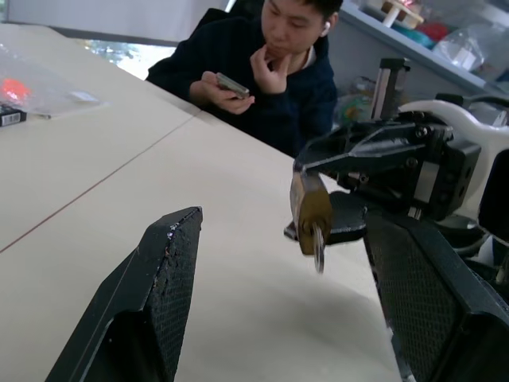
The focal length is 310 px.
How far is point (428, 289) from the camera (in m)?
0.067
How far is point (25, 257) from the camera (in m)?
0.232
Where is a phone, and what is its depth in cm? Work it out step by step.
Pixel: (227, 83)
Edges: (217, 78), (248, 96)
Apparent size = √((248 - 217)² + (96 - 78)²) = 36 px
Actual size ≈ 7.5 cm
Distance = focal length · actual size / apparent size = 310 · 7.5 / 36 = 64.6 cm
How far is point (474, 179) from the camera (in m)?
0.145
